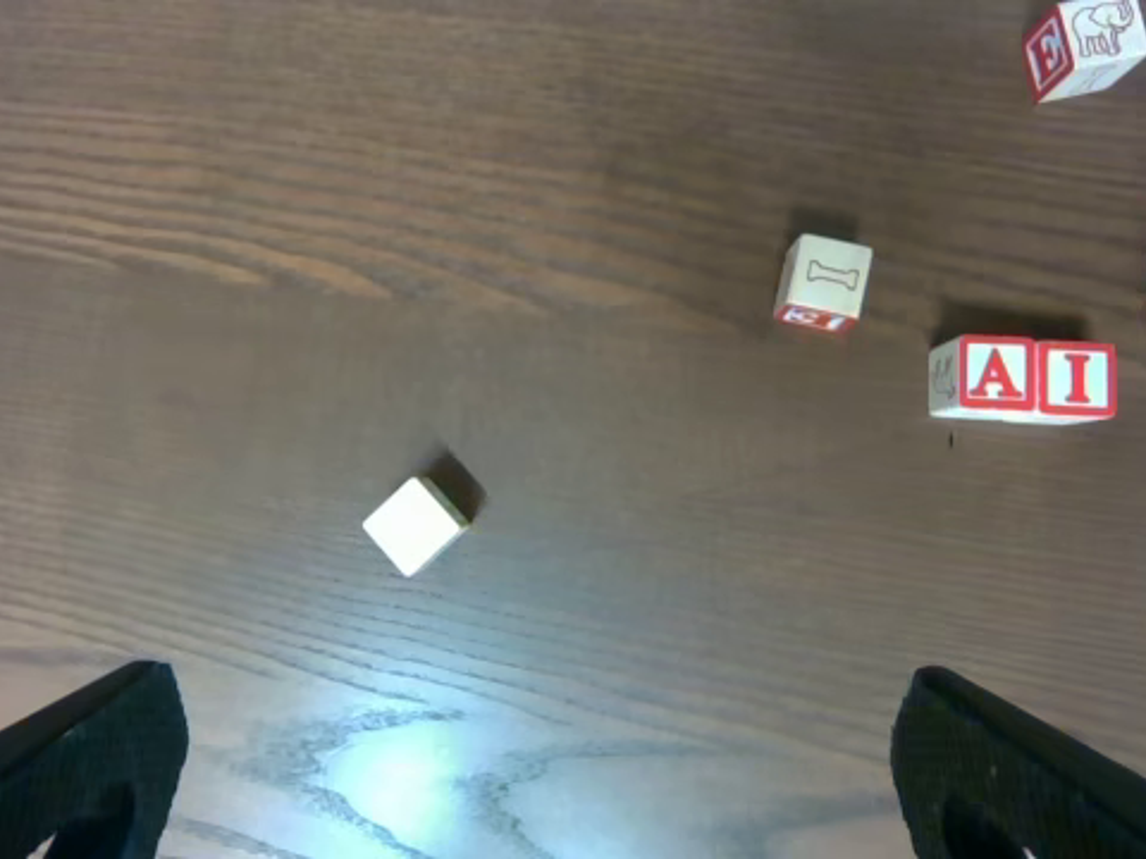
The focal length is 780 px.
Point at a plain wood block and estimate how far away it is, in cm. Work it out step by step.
Pixel: (824, 275)
Edge pixels: (814, 328), (832, 239)
Size in pixels = sqrt((832 - 814)^2 + (328 - 239)^2) = 91 px
True size: about 3.7 cm
Depth = focal length * true size / size in pixels = 780 * 3.7 / 91 = 31.7 cm
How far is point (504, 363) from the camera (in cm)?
35.4
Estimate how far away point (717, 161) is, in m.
0.353
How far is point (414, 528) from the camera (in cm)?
32.1
